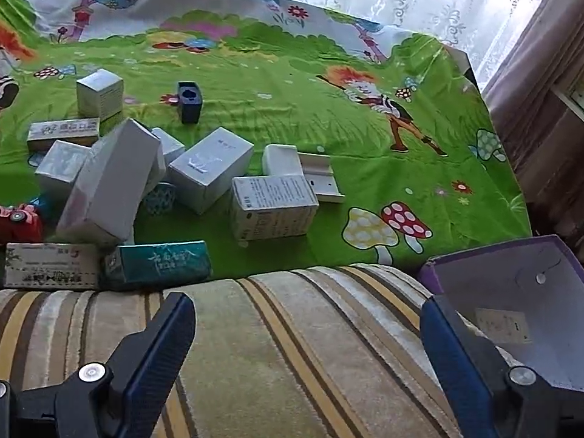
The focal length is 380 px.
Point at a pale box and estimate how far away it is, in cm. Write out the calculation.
Pixel: (269, 207)
Edge pixels: (272, 176), (275, 237)
Size in pixels = √((275 − 272)² + (237 − 176)²) = 61 px
Physical size ≈ 5.3 cm
Depth = focal length × physical size / size in pixels = 380 × 5.3 / 61 = 33.0 cm
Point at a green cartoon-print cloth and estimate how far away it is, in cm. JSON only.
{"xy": [374, 97], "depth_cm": 62.0}
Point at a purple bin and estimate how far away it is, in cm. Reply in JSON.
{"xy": [526, 292], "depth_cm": 53.2}
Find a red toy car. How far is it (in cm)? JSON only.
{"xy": [20, 226], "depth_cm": 21.8}
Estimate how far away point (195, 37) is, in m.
0.598
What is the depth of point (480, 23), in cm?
96.3
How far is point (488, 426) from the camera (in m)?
0.061
